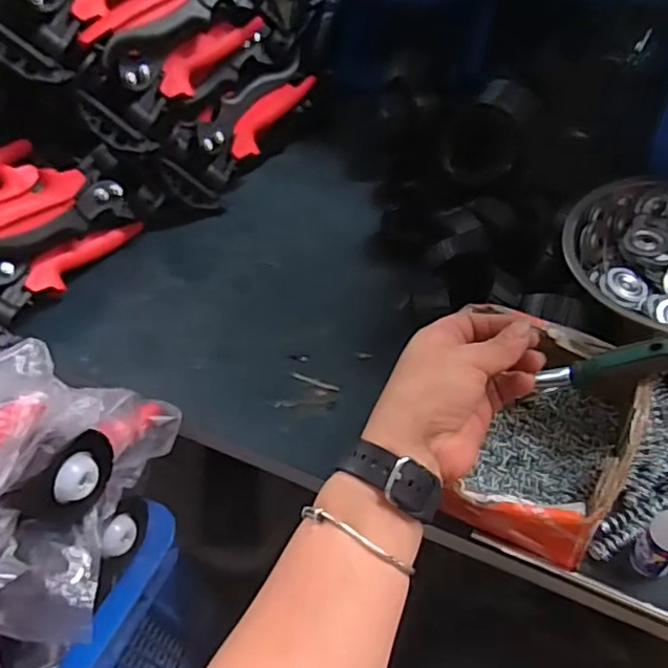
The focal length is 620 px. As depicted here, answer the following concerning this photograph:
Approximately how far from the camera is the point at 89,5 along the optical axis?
610mm

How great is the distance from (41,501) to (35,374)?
0.09 metres

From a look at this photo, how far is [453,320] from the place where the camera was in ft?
1.29

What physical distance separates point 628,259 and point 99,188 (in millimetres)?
488

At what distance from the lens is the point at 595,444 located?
433mm

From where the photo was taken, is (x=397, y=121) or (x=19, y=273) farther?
(x=397, y=121)

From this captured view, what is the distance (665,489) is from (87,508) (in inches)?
16.17

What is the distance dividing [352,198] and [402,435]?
16.29 inches

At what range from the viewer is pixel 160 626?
58.2 centimetres

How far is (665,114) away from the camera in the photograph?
19.61 inches

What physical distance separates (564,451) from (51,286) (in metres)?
0.48

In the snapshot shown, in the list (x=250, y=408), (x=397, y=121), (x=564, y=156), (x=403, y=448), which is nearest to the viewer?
(x=403, y=448)

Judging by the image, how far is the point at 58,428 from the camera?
1.322ft

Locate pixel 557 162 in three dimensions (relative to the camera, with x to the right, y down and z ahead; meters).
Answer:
(0.204, -0.153, 0.572)

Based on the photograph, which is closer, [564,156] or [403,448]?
[403,448]

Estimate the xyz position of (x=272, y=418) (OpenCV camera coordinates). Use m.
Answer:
(-0.050, 0.071, 0.505)

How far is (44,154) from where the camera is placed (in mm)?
664

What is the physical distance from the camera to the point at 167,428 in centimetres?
50.7

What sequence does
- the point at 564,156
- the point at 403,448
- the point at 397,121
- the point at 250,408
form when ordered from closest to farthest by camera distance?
the point at 403,448
the point at 250,408
the point at 564,156
the point at 397,121

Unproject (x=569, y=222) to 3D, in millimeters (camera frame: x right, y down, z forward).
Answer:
(195, -89, 512)

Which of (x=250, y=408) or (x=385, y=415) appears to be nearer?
(x=385, y=415)

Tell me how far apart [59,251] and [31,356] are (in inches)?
9.12

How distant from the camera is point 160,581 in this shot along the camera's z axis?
548 millimetres
